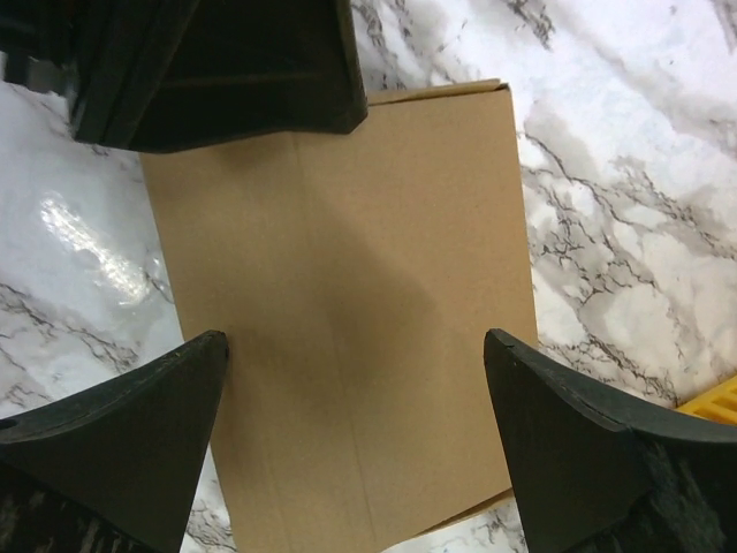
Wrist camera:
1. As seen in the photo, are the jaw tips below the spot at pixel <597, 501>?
no
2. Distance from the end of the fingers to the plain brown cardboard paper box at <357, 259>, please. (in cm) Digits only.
3.1
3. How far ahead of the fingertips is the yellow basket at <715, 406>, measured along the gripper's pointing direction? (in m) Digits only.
0.027
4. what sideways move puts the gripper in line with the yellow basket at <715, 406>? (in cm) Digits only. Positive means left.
-20.5
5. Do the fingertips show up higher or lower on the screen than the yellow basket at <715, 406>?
higher
